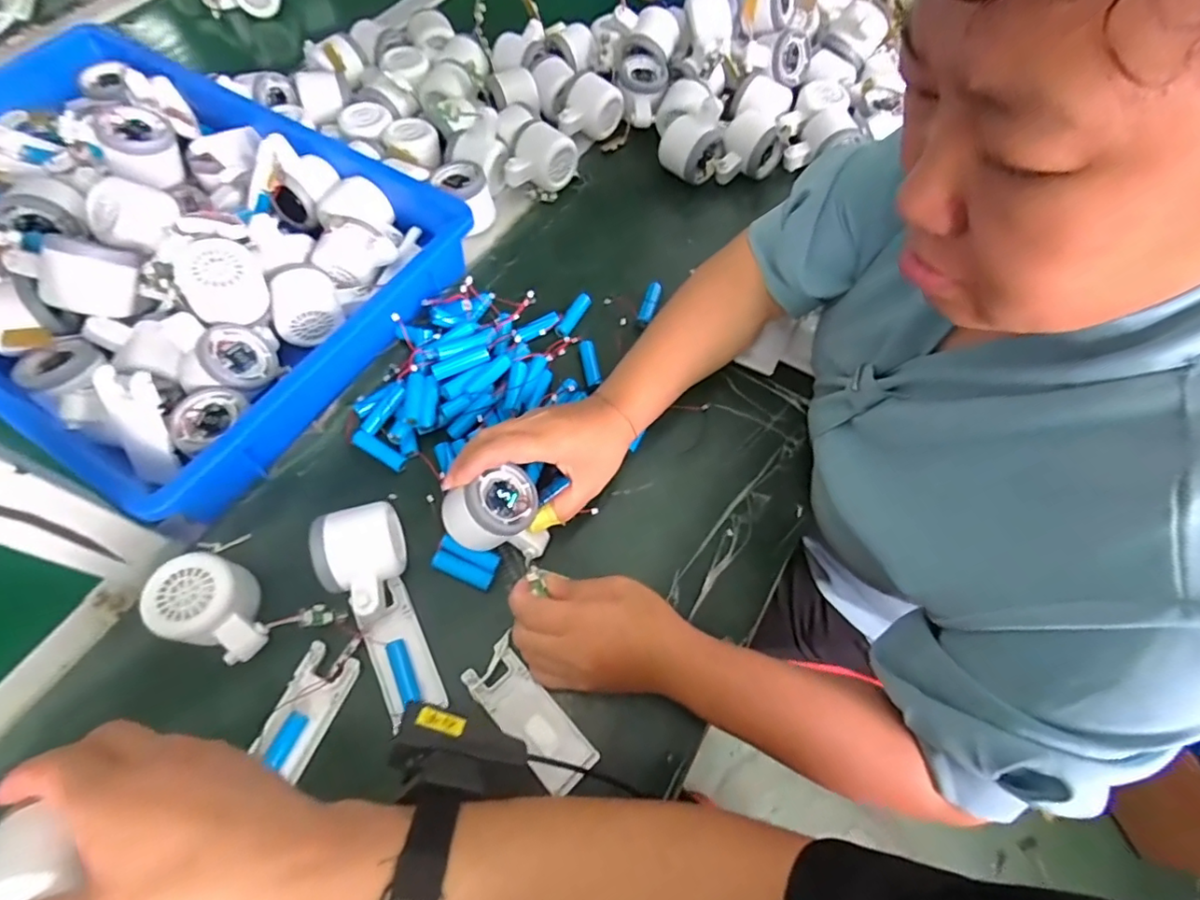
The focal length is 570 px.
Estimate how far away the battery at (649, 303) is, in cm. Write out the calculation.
Edges: (658, 281), (642, 325)
Real size ≈ 4.6 cm
Size in pixels = √((658 − 642)² + (325 − 281)²) = 47 px
Depth = focal length × real size ÷ size in pixels = 570 × 4.6 ÷ 47 = 55.8 cm
